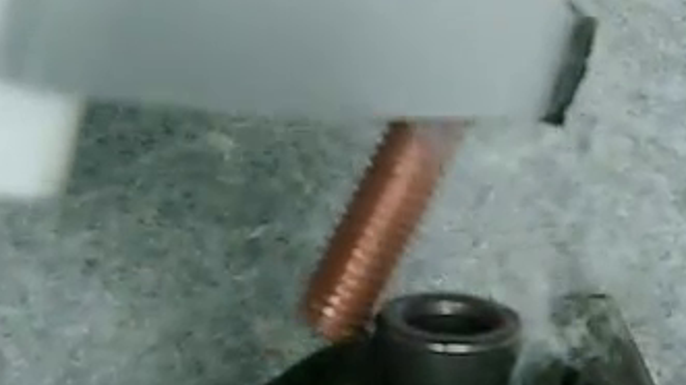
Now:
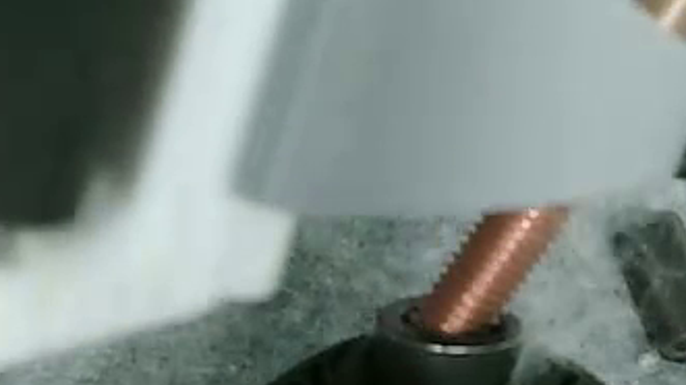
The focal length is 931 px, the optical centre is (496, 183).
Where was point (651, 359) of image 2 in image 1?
out of view
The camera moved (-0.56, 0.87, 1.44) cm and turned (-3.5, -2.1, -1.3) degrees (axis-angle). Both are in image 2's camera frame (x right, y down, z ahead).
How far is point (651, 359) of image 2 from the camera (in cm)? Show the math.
Match in image 1: out of view, so can't triangulate
Depth ~ 22.2 cm
